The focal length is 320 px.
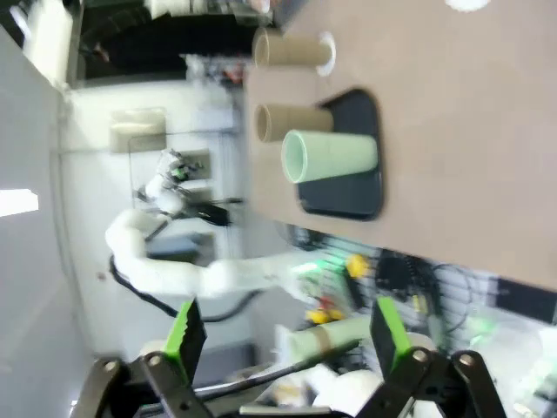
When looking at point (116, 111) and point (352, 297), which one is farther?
point (116, 111)

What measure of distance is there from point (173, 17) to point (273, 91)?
1688mm

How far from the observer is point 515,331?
42.6cm

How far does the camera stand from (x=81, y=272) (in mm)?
3525

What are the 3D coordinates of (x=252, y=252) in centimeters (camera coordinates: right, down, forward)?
(-32.0, 42.3, 379.5)

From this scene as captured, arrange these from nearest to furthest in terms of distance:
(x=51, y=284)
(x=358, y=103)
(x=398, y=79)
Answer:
(x=398, y=79), (x=358, y=103), (x=51, y=284)

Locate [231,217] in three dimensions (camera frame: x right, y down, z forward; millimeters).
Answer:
(-632, 5, 4194)

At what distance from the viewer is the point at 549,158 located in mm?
271

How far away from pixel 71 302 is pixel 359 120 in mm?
4200

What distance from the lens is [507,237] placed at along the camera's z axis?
1.121ft

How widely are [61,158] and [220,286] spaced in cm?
372.8

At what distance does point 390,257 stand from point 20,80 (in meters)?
3.189

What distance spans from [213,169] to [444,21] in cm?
398.1

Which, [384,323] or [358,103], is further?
[358,103]

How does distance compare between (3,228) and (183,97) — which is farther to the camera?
(183,97)

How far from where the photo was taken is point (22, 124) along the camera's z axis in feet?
7.085

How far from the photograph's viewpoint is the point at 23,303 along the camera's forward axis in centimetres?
203.0

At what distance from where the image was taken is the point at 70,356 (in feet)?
9.711

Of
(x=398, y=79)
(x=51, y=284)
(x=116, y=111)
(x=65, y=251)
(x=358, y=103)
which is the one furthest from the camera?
(x=116, y=111)

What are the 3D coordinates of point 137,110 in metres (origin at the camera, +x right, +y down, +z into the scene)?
(-1.904, -1.434, 3.825)

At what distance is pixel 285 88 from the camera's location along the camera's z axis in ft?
2.839

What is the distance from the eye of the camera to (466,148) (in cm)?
38.5

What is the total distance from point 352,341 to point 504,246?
1.768 feet
